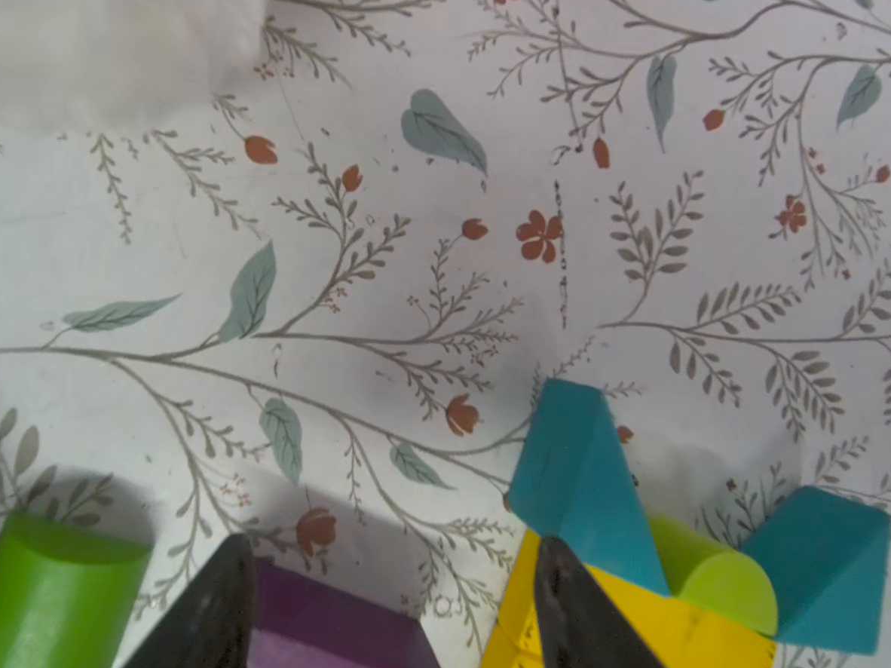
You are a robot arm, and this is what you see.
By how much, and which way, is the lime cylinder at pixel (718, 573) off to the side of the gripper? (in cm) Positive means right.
9.1
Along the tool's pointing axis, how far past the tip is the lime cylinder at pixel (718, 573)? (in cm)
3.2
